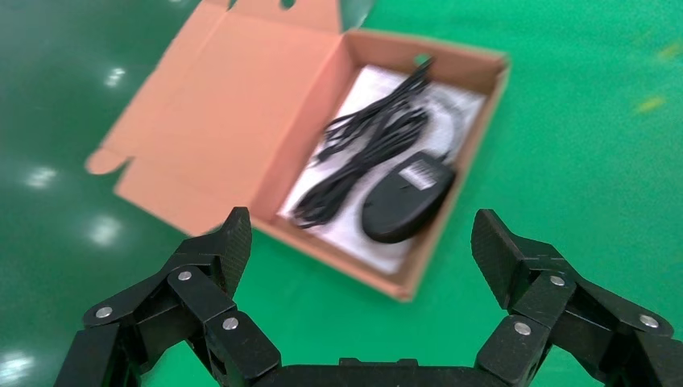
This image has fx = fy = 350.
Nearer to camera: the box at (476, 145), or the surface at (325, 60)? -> Pretty sure it's the box at (476, 145).
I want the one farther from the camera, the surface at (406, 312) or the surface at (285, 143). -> the surface at (285, 143)
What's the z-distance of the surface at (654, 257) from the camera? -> It's 0.27 m away.
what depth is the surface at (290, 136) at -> That's 0.37 m.
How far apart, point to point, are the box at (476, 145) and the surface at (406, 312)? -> About 0.17 m, straight-line.
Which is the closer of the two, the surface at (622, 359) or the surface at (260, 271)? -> The surface at (622, 359) is closer to the camera.
